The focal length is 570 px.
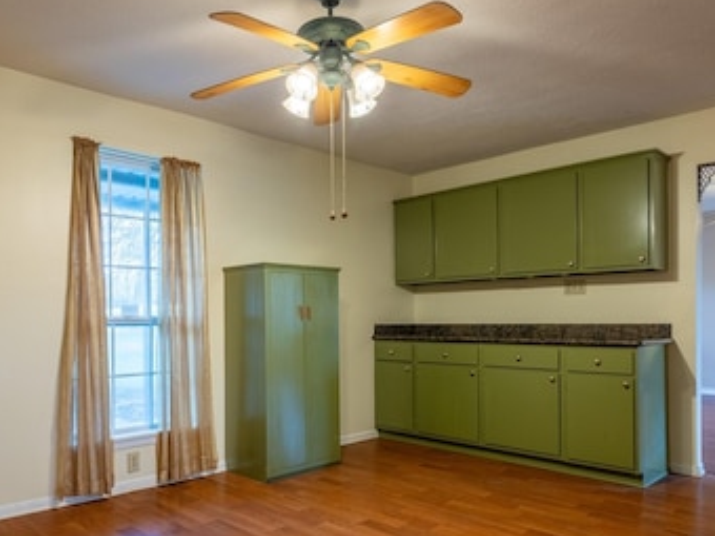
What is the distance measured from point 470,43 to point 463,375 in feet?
8.51

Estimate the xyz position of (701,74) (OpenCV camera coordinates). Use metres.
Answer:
(2.01, -1.12, 3.77)

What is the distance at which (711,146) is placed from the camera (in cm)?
436

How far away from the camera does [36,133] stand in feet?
11.0

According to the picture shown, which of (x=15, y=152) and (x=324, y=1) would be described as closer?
(x=324, y=1)

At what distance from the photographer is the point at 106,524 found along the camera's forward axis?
297 centimetres

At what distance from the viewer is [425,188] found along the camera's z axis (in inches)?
234

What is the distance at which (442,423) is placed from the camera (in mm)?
4844

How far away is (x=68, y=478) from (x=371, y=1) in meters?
3.09

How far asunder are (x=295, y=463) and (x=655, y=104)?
3.52 metres

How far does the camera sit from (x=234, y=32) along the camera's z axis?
9.59 feet

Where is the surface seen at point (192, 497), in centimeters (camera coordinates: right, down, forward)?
(-107, 148, 348)

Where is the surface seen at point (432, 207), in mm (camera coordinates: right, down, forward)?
(660, -541, 5499)

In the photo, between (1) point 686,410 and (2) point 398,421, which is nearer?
(1) point 686,410

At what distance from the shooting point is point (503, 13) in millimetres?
2921

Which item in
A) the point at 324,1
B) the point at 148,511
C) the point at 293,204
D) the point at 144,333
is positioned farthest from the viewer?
the point at 293,204

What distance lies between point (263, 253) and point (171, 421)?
4.97ft

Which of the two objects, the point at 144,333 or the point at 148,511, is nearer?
the point at 148,511

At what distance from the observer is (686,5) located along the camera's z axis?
2929 millimetres

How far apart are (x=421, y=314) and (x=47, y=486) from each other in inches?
150

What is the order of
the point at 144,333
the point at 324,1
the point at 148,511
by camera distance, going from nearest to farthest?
the point at 324,1 → the point at 148,511 → the point at 144,333

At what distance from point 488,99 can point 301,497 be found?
288cm

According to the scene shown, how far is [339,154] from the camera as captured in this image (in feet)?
16.9
